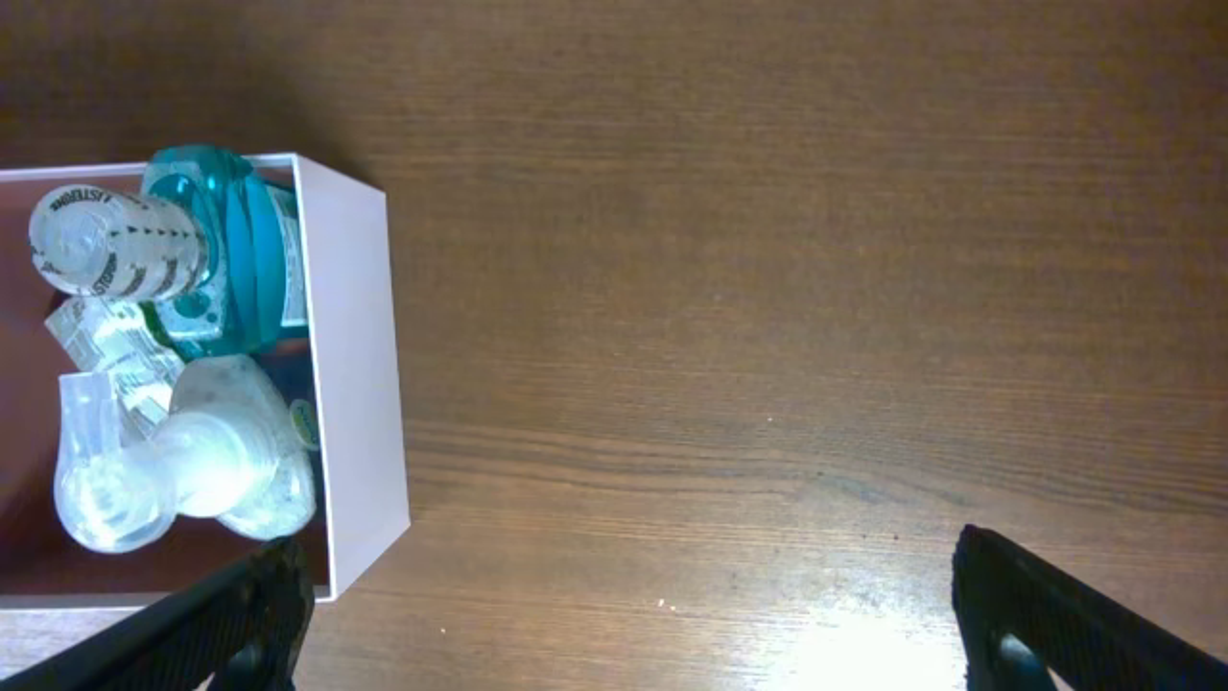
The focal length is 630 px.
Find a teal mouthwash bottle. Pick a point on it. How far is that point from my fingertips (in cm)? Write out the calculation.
Where the fingertips would meet: at (607, 572), depth ≈ 9.5 cm
Teal mouthwash bottle: at (188, 248), depth ≈ 19.9 cm
Forward = object depth - fingertip depth = 19.9 - 9.5 = 10.4 cm
Right of the fingertips ≈ -13.5 cm
Down from the fingertips ≈ -6.6 cm
Total distance = √(forward² + right² + down²) = √(10.4² + (-13.5)² + (-6.6)²) = 18.3 cm
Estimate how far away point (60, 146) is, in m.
0.351
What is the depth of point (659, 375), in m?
0.347
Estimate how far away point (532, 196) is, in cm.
34.3
